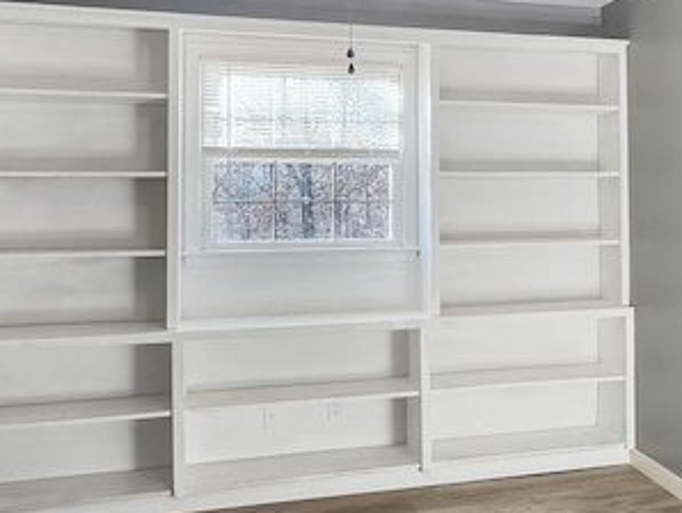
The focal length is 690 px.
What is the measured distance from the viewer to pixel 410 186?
357 cm

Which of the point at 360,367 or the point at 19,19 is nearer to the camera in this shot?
the point at 19,19

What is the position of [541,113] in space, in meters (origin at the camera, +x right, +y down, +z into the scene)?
(1.12, -0.80, 3.65)

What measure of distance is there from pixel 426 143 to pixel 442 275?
733 millimetres

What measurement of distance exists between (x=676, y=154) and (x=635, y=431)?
1.50 meters

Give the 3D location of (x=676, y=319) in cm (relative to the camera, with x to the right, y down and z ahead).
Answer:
(163, 30, 323)

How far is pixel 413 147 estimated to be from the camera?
3544mm

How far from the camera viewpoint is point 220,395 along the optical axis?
353 cm

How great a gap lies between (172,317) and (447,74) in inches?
72.2

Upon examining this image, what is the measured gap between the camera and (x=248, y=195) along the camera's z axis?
351cm

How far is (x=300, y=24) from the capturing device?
3.24 metres

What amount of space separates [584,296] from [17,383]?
2.88 meters

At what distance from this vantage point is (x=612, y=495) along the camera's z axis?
3330mm

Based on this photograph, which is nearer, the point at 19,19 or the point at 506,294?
the point at 19,19

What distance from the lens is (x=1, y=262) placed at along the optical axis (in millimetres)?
3364

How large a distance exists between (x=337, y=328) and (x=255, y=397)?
504mm

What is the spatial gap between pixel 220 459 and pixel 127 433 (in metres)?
0.46

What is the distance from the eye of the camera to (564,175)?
3489mm

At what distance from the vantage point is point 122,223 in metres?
3.44

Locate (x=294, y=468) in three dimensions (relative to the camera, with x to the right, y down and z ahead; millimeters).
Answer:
(-203, 999, 3534)
